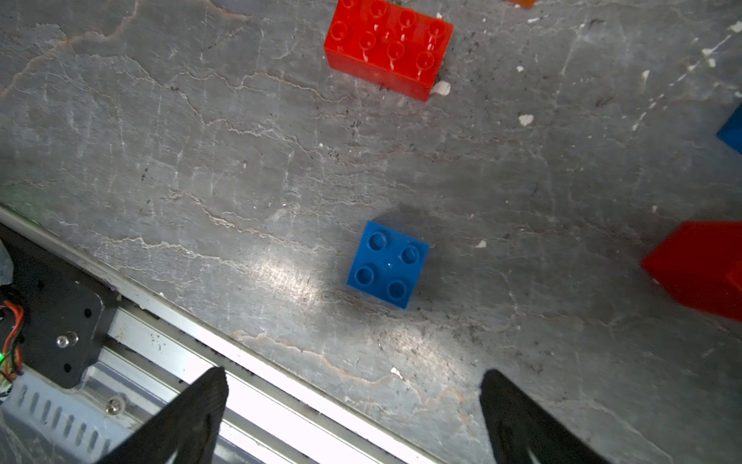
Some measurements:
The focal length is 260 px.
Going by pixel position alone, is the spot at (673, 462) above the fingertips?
no
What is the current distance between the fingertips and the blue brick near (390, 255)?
5.1 cm
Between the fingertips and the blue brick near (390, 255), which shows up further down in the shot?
the fingertips
